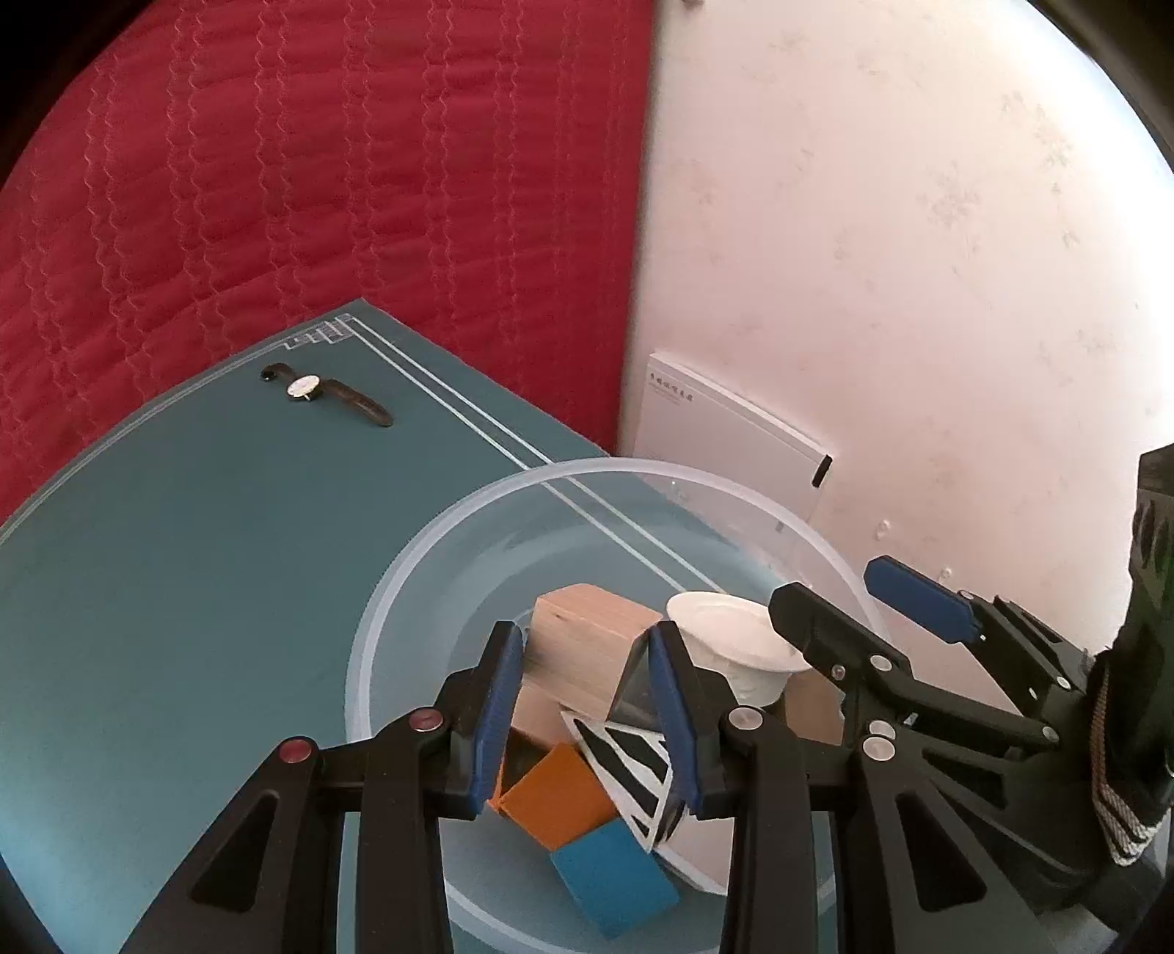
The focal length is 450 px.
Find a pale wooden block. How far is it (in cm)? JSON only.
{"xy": [585, 630], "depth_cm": 11.3}
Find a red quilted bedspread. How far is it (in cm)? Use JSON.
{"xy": [279, 194], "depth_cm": 29.5}
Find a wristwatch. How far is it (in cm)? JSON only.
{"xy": [303, 385], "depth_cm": 30.6}
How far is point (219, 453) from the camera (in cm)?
25.7
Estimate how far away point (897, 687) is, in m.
0.09
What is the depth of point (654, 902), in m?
0.11
